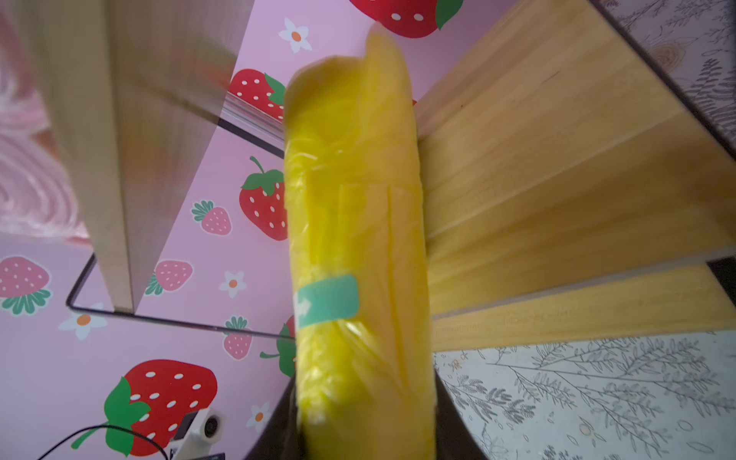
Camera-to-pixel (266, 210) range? Close to 0.714 metres.
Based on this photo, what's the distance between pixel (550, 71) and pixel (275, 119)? ~0.698 metres
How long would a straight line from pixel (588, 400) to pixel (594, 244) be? My estimate is 0.195 metres.
